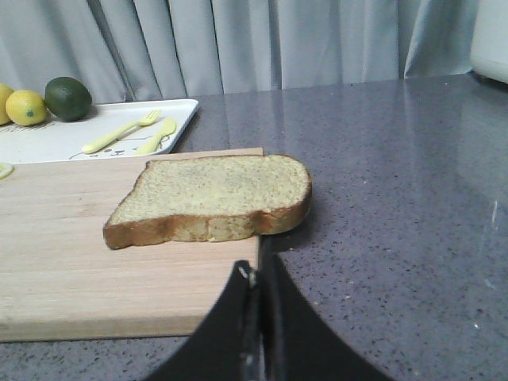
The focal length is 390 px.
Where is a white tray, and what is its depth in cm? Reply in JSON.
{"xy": [48, 143], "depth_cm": 54.6}
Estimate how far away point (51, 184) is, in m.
0.38
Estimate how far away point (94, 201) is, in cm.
33.8
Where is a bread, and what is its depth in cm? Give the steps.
Position in the image: (213, 198)
Edges: (120, 203), (312, 189)
Apparent span = √((312 - 120)² + (203 - 189)²) = 193 px
Physical span ≈ 14.2 cm
Depth = focal length · physical span / apparent span = 390 · 14.2 / 193 = 28.7 cm
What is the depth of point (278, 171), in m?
0.32
